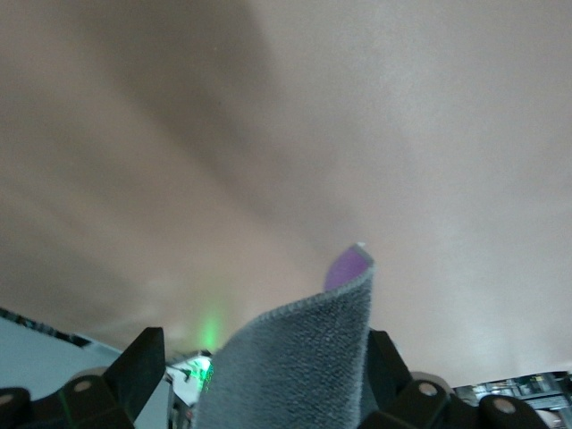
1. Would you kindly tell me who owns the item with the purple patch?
Sorry, the photo can't show that.
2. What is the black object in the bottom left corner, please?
It is part of the gripper, likely one of its fingers.
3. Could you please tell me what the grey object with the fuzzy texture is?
It is a grey cloth, which looks like a towel.
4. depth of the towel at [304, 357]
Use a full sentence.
The picture puts the towel at [304, 357] at a depth of 5.6 inches.
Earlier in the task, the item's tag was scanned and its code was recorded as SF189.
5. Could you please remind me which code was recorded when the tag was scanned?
The recorded code was SF189.
